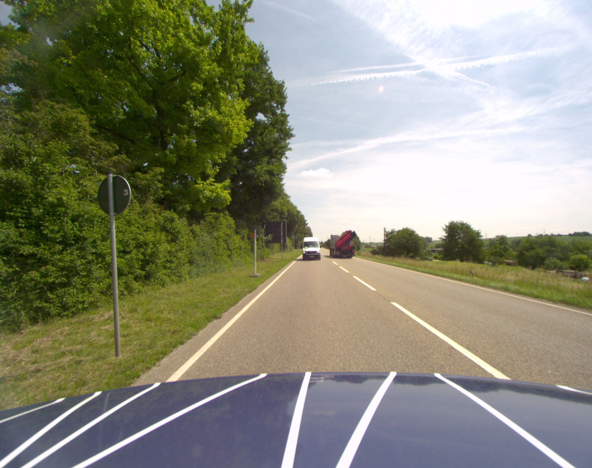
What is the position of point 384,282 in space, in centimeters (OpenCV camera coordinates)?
(393, 215, 1077)

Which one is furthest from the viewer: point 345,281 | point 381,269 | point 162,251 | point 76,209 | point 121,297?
point 381,269

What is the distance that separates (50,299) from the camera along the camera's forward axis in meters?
5.21

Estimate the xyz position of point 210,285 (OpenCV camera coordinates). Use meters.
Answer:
(-3.34, 2.06, 10.02)

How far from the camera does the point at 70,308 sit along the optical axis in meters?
5.46

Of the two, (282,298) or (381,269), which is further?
(381,269)

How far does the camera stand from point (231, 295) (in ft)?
28.9

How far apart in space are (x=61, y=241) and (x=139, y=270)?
3.20 meters

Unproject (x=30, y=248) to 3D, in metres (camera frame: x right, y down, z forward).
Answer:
(-4.98, 0.28, 5.00)

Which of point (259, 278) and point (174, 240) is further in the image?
point (259, 278)

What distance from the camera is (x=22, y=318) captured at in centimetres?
462

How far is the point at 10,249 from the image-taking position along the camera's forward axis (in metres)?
4.69

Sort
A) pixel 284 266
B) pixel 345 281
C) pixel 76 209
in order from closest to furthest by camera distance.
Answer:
pixel 76 209 → pixel 345 281 → pixel 284 266

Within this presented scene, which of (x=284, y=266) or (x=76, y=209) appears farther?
(x=284, y=266)

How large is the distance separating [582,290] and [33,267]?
15.0m

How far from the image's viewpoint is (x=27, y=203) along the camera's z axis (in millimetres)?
5173

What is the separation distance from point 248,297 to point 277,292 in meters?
1.16

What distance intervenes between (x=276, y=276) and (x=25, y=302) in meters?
10.1

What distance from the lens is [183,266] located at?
10.8 m

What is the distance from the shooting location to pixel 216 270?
543 inches

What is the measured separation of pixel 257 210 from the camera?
99.3ft

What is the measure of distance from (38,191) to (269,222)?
2868 cm

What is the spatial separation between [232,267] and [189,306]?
10.1m
